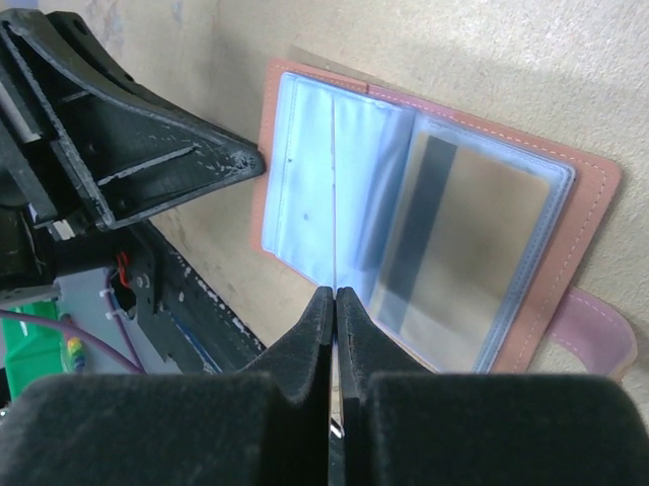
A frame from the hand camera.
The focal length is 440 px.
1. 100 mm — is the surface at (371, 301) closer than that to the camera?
No.
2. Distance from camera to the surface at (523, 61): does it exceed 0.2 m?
No.
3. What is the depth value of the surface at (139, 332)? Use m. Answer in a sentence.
Looking through the camera, the surface at (139, 332) is about 0.480 m away.
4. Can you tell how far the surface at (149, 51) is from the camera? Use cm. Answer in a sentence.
The camera sees the surface at (149, 51) at a depth of 33.0 cm.
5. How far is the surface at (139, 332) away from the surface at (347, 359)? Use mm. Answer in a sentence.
As the crow flies, the surface at (139, 332) to the surface at (347, 359) is 451 mm.
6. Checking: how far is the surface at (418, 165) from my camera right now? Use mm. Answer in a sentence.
The surface at (418, 165) lies at roughly 171 mm from the camera.
